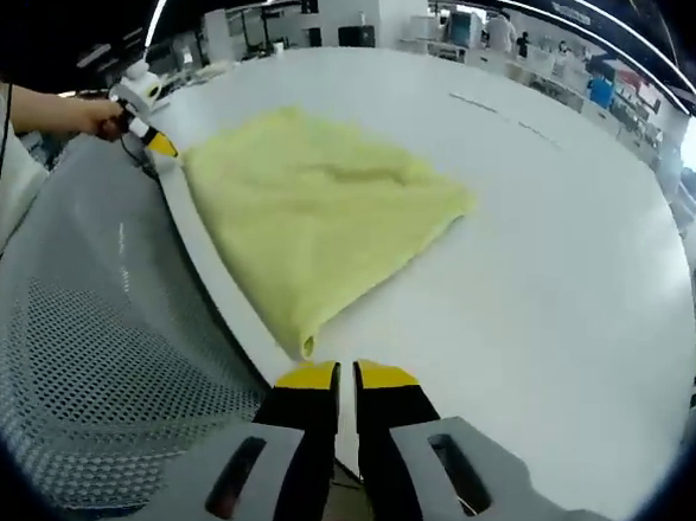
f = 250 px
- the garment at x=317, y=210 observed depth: 21.2 centimeters.
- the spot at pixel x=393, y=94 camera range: 42.6 centimeters.
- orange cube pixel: No orange cube in view.
